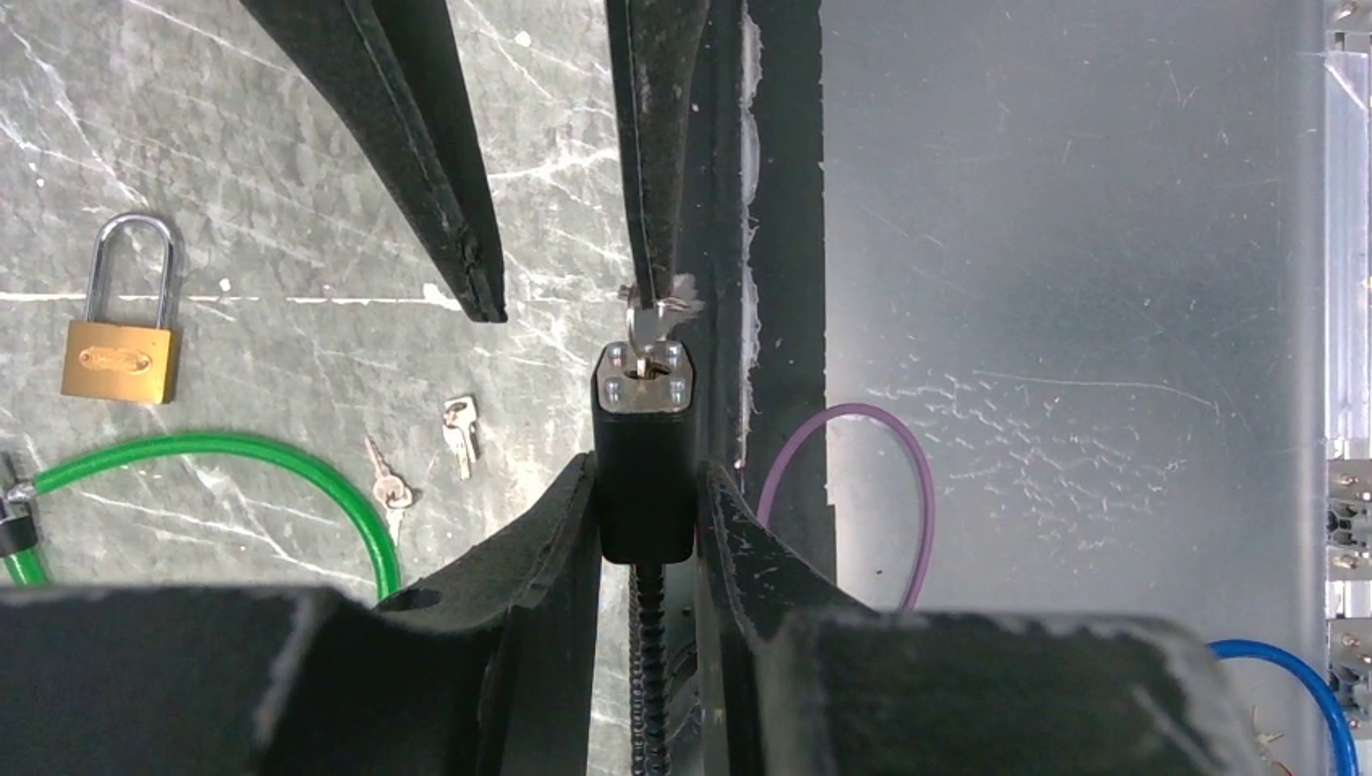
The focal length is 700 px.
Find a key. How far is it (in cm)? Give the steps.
Pixel: (460, 411)
Edge pixels: (459, 398), (463, 479)
Apparent size = √((463 − 459)² + (479 − 398)²) = 81 px
True size ≈ 5.2 cm
Distance from the camera = focal length × true size / apparent size = 700 × 5.2 / 81 = 44.9 cm
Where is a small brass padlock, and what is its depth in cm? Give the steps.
Pixel: (122, 356)
Edge pixels: (116, 398), (135, 213)
Apparent size = √((135 − 116)² + (398 − 213)²) = 186 px
True size ≈ 11.5 cm
Distance from the camera = focal length × true size / apparent size = 700 × 11.5 / 186 = 43.3 cm
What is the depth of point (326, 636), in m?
0.040
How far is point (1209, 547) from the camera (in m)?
0.502
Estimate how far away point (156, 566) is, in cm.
42.6
